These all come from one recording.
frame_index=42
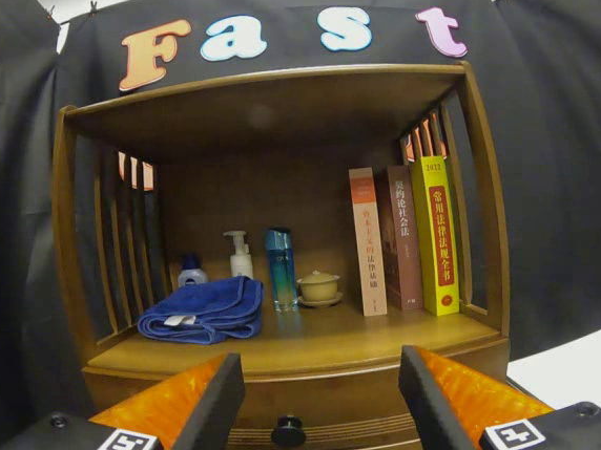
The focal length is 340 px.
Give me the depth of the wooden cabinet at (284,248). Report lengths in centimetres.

68 centimeters.

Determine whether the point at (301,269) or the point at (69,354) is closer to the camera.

The point at (301,269).

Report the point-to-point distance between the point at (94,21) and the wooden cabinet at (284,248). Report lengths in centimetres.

179 centimeters.

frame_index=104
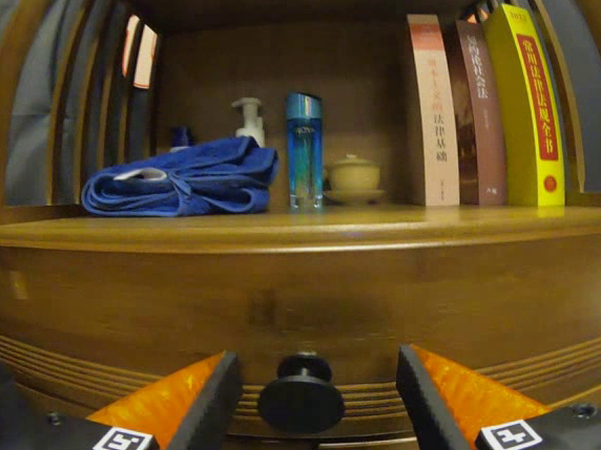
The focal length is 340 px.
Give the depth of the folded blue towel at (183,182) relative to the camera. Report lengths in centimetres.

30 centimeters.

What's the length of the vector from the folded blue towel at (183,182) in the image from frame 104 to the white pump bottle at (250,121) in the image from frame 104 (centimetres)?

26 centimeters.

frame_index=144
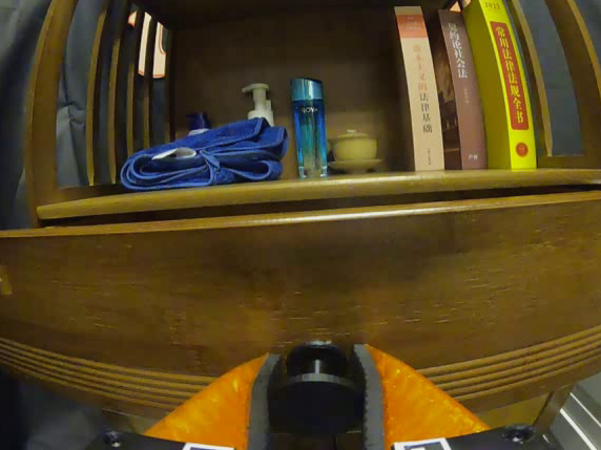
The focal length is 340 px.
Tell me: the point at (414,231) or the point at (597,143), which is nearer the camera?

The point at (414,231).

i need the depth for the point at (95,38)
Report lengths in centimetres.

34 centimeters.

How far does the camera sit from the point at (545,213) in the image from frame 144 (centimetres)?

14 centimeters.

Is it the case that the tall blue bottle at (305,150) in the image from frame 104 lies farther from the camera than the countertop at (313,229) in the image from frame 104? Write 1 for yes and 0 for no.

1

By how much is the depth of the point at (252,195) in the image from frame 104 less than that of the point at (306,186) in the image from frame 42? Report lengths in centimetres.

44 centimeters.

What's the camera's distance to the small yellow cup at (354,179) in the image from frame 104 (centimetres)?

46 centimeters.

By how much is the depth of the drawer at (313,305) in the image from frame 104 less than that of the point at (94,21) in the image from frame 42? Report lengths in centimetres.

109 centimeters.

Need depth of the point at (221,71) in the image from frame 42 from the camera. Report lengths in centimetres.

117 centimeters.

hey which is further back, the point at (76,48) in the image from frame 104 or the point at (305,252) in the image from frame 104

The point at (76,48) in the image from frame 104.

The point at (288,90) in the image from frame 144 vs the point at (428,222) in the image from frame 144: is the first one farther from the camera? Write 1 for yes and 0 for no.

1

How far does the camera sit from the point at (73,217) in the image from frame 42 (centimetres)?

41 centimeters.

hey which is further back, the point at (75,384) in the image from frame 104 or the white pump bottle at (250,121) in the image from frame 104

The white pump bottle at (250,121) in the image from frame 104.

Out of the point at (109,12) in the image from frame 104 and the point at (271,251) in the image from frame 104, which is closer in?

The point at (271,251) in the image from frame 104.

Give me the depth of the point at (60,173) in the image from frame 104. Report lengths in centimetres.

32 centimeters.

